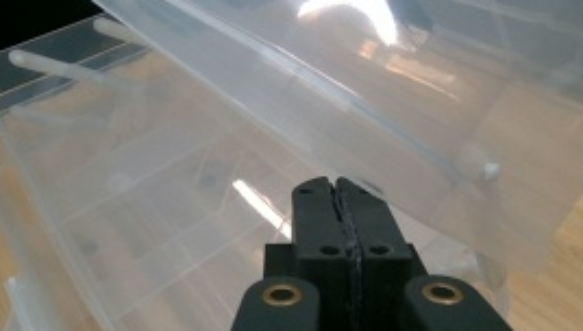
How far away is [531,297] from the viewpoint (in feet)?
1.064

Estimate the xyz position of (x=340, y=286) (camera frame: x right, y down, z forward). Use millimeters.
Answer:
(8, 21, 79)

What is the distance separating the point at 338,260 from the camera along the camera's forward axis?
79 mm

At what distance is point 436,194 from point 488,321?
5.7 centimetres

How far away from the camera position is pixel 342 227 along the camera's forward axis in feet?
0.308

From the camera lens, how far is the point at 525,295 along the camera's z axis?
0.326m

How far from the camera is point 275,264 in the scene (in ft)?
0.288

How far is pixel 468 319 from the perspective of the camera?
0.211 ft

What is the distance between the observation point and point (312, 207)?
0.323 ft

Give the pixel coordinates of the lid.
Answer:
(397, 53)

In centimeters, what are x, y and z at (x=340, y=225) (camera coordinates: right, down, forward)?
(1.0, 1.2, 9.4)

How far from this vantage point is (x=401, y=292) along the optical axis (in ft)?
0.257
